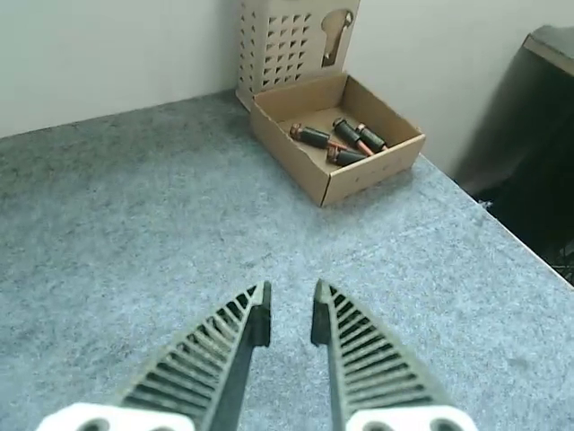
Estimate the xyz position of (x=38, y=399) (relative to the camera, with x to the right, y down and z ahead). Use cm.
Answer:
(-18.1, 12.7, 28.0)

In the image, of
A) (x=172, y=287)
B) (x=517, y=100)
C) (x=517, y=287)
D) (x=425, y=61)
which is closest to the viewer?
(x=172, y=287)

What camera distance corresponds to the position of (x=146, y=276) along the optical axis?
352mm

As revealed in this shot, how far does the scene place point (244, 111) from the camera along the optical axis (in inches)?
20.77

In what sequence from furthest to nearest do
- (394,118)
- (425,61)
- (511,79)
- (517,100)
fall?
(517,100), (511,79), (425,61), (394,118)

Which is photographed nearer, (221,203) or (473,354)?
(473,354)

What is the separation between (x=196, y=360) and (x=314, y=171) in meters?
0.337

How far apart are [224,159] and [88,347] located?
0.239 metres

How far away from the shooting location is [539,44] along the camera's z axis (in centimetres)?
83.1

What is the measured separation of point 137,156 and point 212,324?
0.386m

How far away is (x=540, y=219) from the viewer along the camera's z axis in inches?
46.78

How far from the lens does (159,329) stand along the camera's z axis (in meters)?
0.318

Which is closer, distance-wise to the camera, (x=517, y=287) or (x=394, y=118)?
(x=517, y=287)

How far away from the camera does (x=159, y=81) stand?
0.493 meters

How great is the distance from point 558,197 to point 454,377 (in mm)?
1010

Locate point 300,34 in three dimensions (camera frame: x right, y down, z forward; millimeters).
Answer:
(3, -215, 482)

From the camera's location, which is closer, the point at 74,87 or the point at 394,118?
the point at 74,87

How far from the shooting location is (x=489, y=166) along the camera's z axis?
4.124 ft

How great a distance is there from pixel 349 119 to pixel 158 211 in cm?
29.0

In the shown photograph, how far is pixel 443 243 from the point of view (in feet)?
1.392

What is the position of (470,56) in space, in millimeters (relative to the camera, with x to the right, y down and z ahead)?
(333, -308, 785)

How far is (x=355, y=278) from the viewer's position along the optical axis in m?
0.379

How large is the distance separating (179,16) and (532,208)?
1076 millimetres
